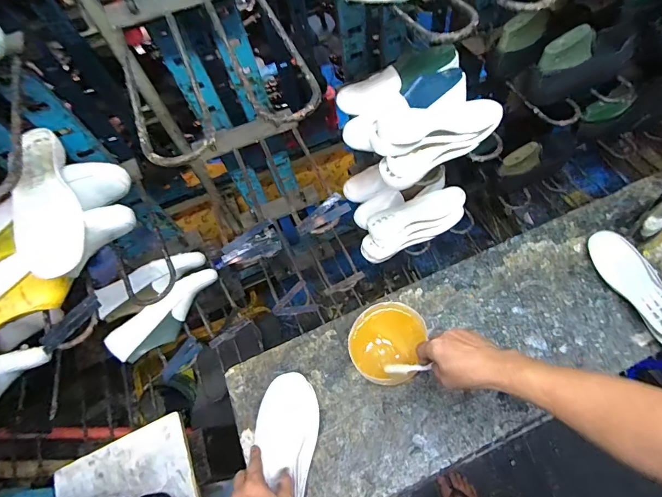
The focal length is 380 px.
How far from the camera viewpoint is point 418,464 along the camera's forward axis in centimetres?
66.8

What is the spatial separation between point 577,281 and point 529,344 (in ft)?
0.610

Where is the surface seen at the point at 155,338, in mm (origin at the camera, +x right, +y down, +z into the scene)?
(-356, 184, 824)

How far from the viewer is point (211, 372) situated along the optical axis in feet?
3.640

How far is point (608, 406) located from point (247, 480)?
19.48 inches

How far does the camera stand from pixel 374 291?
1.589 m

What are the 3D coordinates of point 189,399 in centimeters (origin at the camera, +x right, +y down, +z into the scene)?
(-43.0, 46.4, 122.7)

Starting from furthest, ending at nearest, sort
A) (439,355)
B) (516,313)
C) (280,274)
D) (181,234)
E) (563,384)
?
(280,274) → (181,234) → (516,313) → (439,355) → (563,384)

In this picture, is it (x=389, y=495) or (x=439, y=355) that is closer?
(x=439, y=355)

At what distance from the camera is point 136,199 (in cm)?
88.1

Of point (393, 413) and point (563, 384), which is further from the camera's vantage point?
point (393, 413)

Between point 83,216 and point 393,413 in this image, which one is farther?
point 393,413

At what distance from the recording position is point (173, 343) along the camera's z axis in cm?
82.8

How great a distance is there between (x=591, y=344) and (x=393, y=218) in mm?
471

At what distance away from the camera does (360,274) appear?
32.95 inches

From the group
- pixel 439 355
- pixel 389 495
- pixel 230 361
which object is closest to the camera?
pixel 439 355

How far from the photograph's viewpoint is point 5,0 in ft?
3.105

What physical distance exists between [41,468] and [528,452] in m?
1.441

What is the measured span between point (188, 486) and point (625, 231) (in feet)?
3.749

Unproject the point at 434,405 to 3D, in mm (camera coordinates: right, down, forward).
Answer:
(199, 297, 710)

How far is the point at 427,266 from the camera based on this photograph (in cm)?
160.7

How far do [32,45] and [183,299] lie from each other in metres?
0.795

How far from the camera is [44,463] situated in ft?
3.666
